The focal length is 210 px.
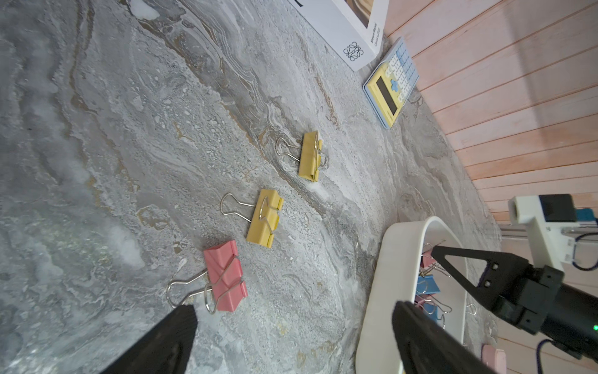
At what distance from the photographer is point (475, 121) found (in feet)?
1.620

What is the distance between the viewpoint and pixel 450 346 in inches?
2.57

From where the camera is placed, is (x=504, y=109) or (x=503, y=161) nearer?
(x=504, y=109)

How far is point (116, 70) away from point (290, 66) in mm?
167

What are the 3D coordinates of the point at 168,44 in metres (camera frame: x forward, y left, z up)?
(0.177, 0.111, 0.112)

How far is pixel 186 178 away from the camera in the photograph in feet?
0.574

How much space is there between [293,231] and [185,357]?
15.6 centimetres

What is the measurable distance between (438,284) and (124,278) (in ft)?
1.397

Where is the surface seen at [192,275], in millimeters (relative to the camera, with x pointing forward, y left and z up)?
(170, 88, -69)

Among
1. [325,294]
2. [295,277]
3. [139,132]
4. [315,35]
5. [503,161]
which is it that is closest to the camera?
[139,132]

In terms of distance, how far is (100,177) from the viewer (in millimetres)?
143

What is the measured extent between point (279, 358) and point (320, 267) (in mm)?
94

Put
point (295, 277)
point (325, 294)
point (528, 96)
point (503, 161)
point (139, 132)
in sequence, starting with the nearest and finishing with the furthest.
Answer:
point (139, 132) → point (295, 277) → point (325, 294) → point (528, 96) → point (503, 161)

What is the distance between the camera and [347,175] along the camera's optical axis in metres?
0.293

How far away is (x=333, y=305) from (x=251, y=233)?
14.3 cm

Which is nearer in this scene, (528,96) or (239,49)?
(239,49)

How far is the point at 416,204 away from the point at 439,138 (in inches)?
7.26

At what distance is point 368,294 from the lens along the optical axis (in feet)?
0.973

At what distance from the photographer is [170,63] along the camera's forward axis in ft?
0.579

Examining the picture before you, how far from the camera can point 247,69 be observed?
0.219 metres

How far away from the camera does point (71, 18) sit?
0.470 feet

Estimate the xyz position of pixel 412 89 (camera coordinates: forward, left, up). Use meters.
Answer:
(0.395, -0.208, 0.168)

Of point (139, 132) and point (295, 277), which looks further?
point (295, 277)
